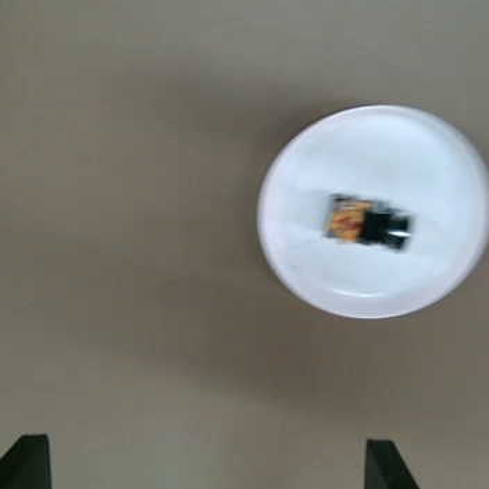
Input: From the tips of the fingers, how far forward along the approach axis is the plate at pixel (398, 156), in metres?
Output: roughly 0.285 m
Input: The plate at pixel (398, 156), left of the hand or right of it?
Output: right
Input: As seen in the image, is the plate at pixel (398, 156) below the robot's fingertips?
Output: no
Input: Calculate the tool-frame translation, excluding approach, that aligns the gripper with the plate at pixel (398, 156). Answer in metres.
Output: 0.135 m to the right, 0.109 m up
